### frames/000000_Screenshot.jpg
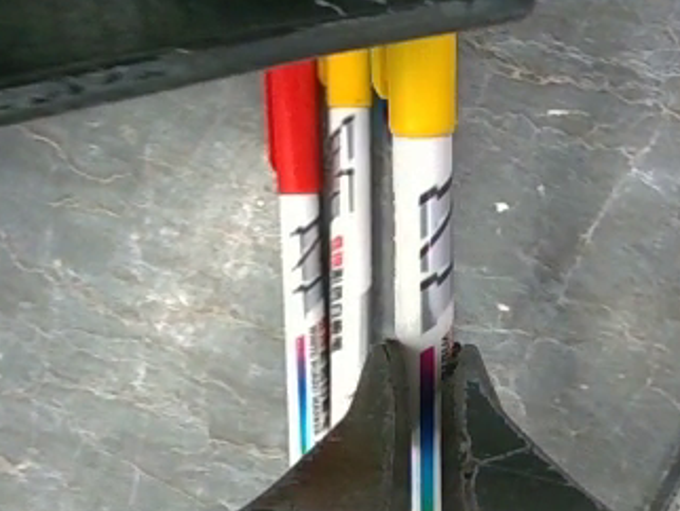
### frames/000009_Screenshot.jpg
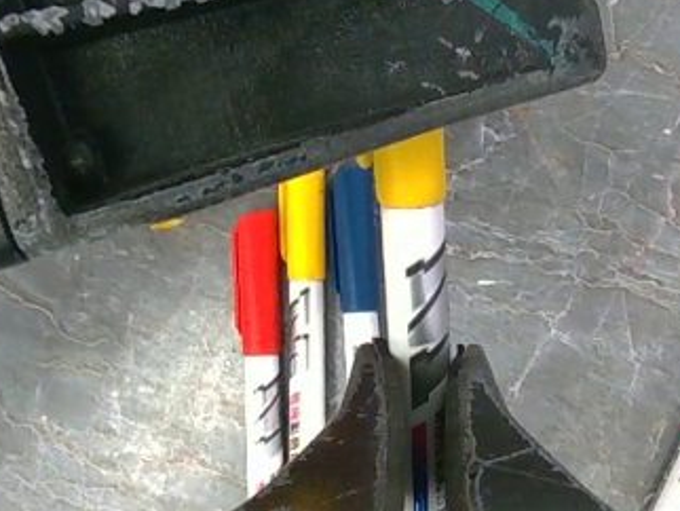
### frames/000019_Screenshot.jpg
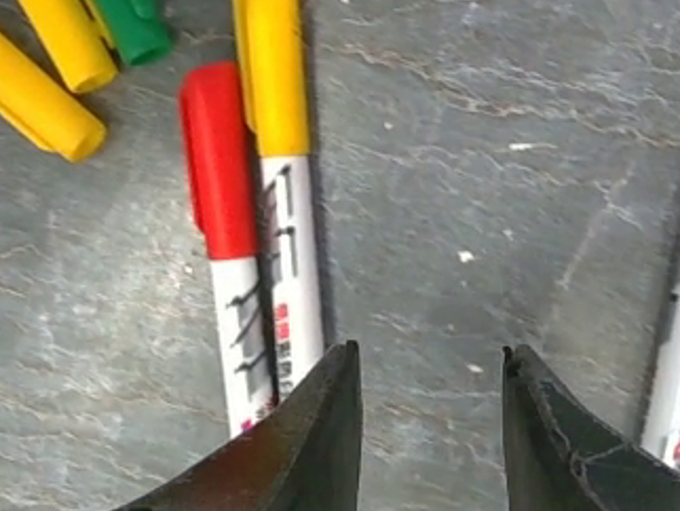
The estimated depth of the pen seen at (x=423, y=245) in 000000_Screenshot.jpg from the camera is 5.3 inches.
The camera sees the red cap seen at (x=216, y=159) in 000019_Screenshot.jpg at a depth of 7.1 inches.
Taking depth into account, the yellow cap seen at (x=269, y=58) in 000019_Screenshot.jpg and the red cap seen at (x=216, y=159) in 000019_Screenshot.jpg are 0.9 inches apart.
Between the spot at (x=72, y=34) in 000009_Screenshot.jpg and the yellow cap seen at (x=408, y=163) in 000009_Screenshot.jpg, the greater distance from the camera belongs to the yellow cap seen at (x=408, y=163) in 000009_Screenshot.jpg.
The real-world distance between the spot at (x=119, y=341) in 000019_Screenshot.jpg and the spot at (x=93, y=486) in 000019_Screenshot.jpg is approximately 1.4 inches.
